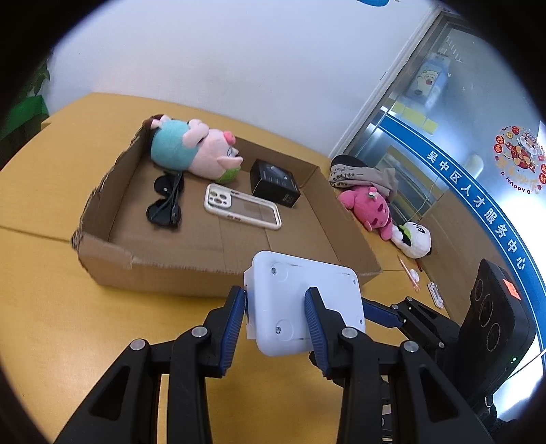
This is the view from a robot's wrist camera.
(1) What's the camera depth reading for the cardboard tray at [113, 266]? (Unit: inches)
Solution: 6 in from the camera.
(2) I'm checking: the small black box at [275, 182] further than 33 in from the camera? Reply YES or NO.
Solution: NO
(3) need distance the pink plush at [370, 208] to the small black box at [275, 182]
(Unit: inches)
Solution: 14 in or so.
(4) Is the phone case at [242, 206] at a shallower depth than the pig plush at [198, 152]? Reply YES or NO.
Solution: NO
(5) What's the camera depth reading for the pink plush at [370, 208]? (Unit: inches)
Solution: Somewhere near 24 in.
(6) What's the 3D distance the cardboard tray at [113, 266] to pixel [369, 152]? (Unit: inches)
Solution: Roughly 50 in in a straight line.
